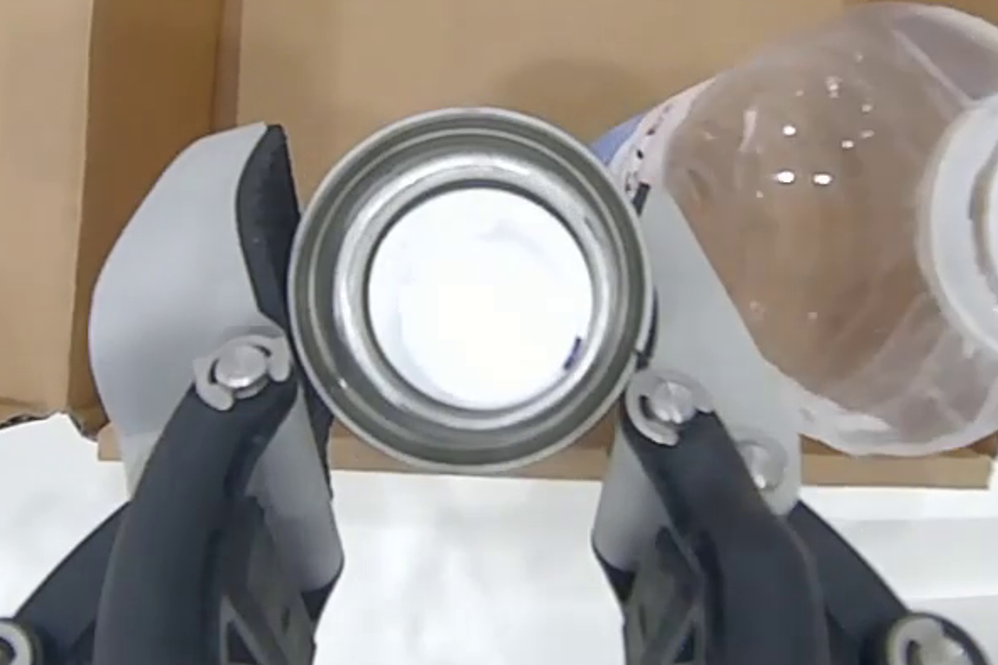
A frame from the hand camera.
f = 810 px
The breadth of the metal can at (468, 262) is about forty-six millimetres.
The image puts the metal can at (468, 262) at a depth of one hundred three millimetres.
